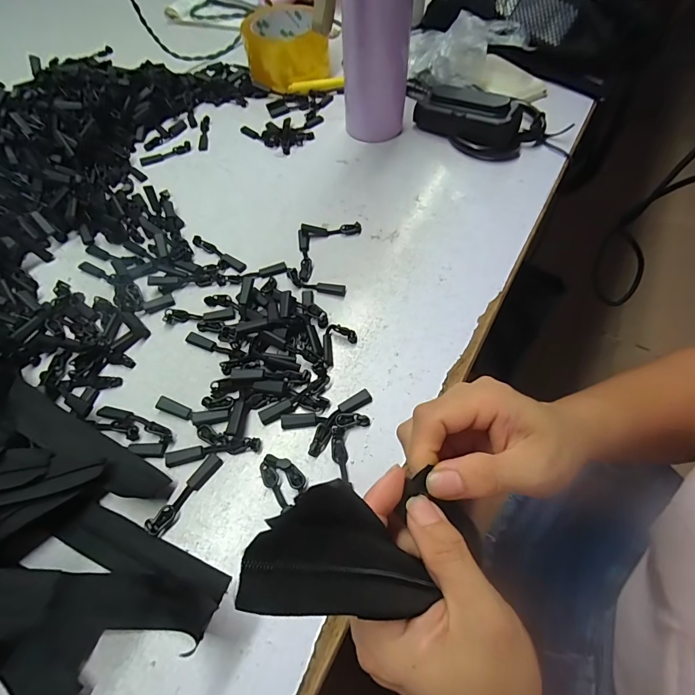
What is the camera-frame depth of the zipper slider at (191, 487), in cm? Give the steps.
Opposite edges: (221, 458), (150, 532)
Physical size across the line of sight ≈ 6.4 cm
Size in pixels = √((221 - 150)² + (532 - 458)²) = 103 px
Focal length ≈ 380 px
Depth = focal length · physical size / size in pixels = 380 · 6.4 / 103 = 23.6 cm
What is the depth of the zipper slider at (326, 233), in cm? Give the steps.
Opposite edges: (299, 232), (361, 230)
Physical size across the line of sight ≈ 5.7 cm
Size in pixels = √((361 - 299)² + (232 - 230)²) = 62 px
Depth = focal length · physical size / size in pixels = 380 · 5.7 / 62 = 34.9 cm
